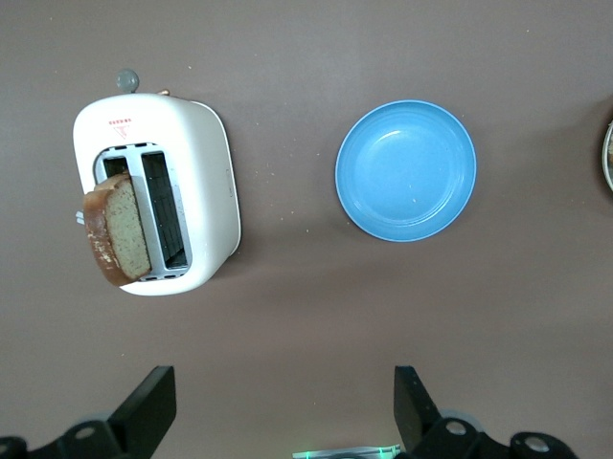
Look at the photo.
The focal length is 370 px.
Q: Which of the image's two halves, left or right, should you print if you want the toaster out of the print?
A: right
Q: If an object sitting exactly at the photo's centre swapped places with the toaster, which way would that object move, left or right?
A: left
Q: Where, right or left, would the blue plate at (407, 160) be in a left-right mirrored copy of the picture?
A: left
